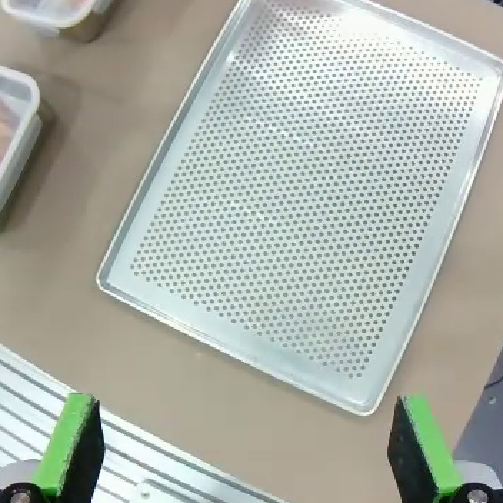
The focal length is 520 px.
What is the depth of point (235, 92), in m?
0.533
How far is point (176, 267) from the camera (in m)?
0.516
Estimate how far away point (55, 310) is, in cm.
52.6
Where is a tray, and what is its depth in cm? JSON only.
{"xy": [287, 226], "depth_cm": 51.0}
